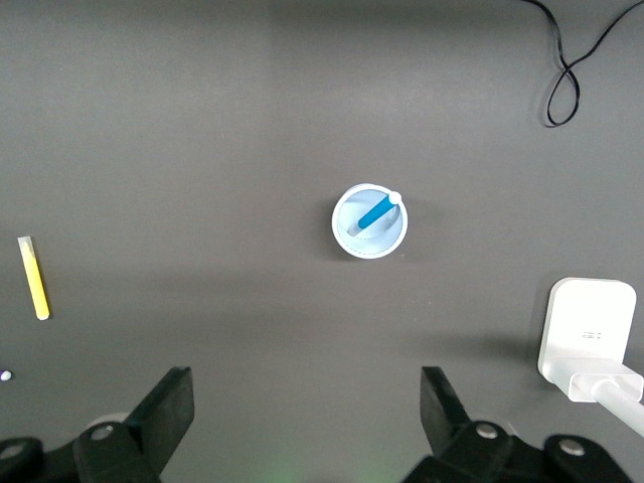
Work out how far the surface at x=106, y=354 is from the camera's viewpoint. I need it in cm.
62.2 cm
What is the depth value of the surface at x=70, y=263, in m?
0.592 m
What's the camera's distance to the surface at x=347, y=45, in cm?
52.0 cm
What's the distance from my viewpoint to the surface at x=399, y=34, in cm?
51.6 cm
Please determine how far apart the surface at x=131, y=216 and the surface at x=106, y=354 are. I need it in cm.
23.3 cm
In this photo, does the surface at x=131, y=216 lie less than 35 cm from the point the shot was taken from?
nope
